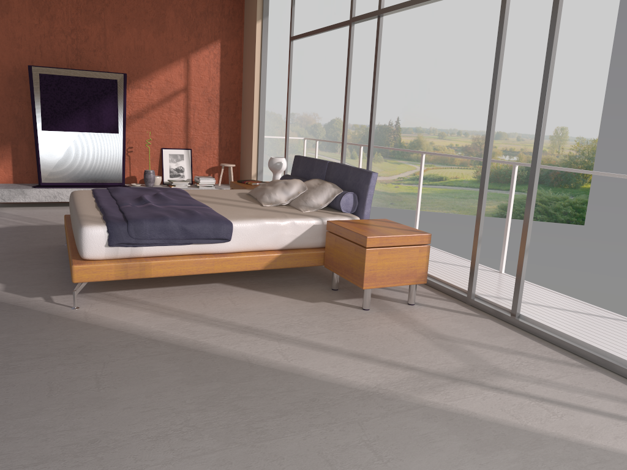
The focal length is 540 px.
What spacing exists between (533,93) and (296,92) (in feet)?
33.7

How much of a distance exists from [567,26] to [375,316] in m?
22.4

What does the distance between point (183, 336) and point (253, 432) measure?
114 centimetres

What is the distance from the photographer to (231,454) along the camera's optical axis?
86.3 inches

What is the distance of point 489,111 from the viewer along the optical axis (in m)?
3.96

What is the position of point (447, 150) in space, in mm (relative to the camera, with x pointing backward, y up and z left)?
(-23899, 3706, -5888)

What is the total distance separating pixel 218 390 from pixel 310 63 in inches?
928

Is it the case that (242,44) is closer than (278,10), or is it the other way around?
(242,44)

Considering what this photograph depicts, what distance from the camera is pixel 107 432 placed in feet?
7.51

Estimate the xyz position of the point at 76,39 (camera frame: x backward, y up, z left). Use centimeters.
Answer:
(-751, 271, 328)

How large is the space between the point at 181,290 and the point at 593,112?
22.6m

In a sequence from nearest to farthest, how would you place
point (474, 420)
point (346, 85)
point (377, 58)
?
point (474, 420)
point (377, 58)
point (346, 85)

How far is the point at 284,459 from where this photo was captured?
2.18 m

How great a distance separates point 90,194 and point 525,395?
4.04m

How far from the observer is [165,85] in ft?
26.7

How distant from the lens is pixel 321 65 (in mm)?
24543

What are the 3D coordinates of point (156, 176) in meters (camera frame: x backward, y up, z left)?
(-8.22, 0.89, 2.38)

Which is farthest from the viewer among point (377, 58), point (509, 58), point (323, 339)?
point (509, 58)

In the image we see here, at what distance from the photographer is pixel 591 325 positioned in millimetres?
3700

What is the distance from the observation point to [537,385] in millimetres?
2947

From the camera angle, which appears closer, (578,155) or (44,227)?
(44,227)

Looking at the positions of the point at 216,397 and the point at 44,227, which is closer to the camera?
the point at 216,397

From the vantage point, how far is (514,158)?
23.3 metres
